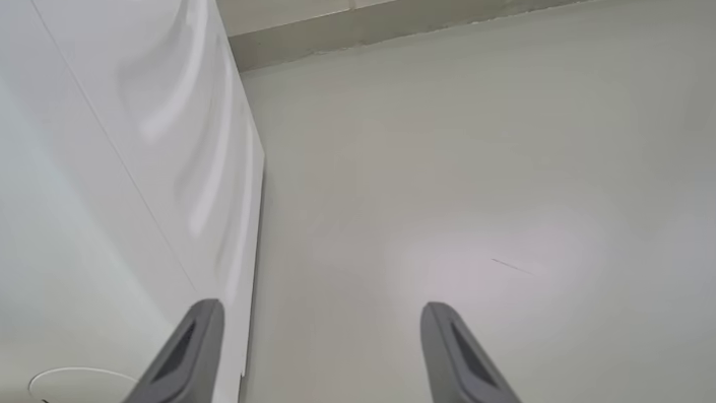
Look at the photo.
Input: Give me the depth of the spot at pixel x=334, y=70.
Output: 84.0 centimeters.
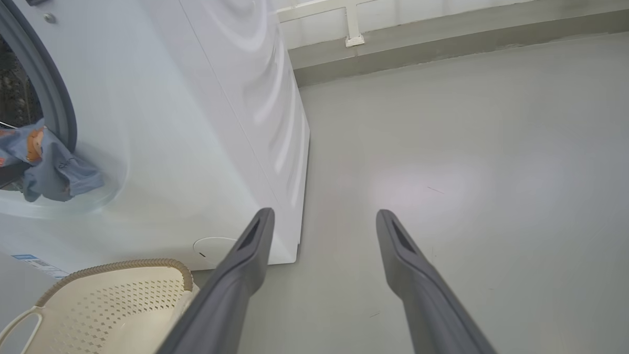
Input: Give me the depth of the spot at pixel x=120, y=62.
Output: 19.5 centimeters.
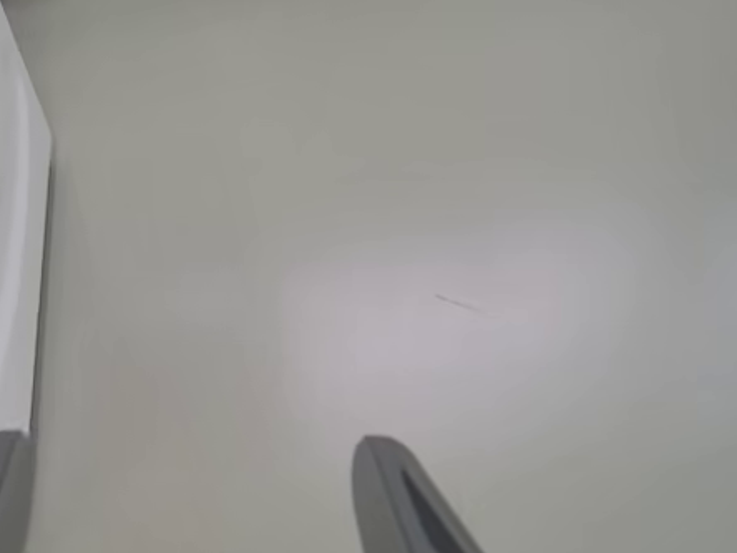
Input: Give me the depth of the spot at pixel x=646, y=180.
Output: 55.7 centimeters.
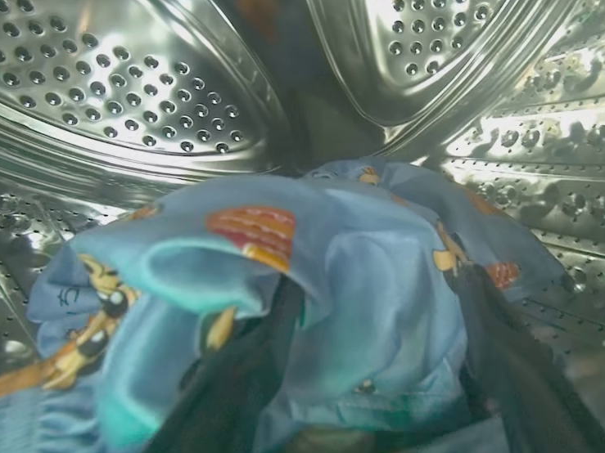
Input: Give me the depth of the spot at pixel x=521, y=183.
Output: 20.5 centimeters.
